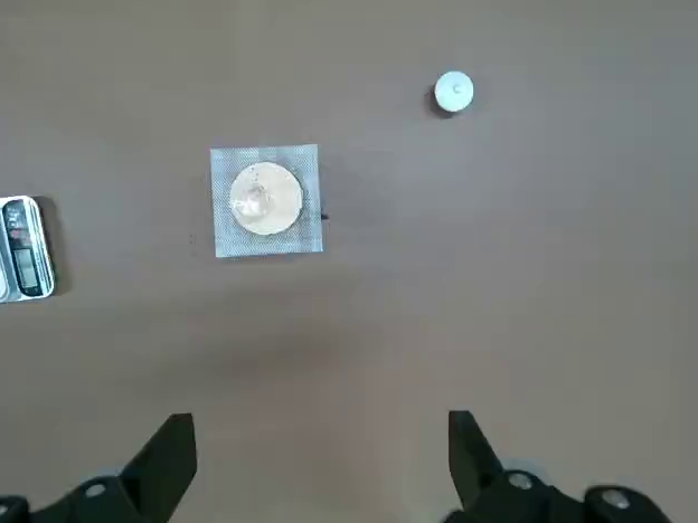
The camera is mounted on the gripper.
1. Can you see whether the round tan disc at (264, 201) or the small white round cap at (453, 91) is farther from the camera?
small white round cap
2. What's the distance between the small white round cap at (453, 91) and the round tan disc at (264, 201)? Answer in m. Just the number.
0.295
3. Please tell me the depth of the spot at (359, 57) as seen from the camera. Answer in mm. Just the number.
605
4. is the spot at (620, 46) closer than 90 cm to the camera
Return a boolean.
true
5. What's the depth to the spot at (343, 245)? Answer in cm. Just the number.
63.3
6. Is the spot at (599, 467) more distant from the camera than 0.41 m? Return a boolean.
true
